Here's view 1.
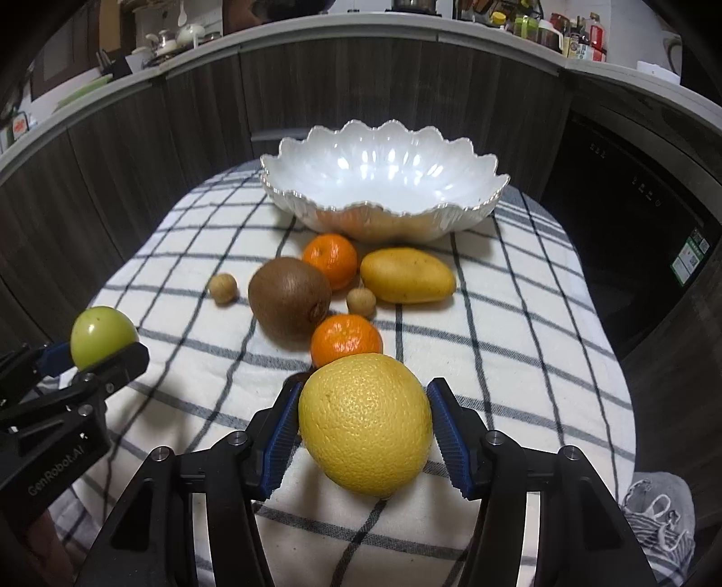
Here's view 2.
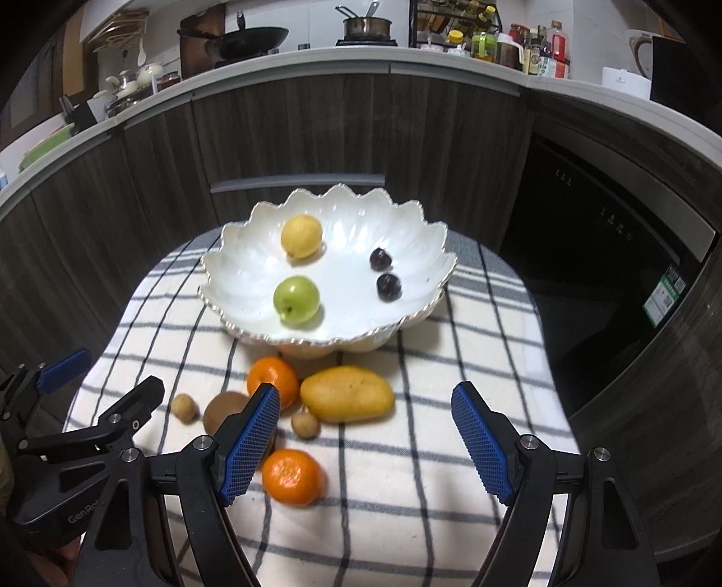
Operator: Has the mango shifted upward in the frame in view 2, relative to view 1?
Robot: No
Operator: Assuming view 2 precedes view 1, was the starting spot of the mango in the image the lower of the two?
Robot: Yes
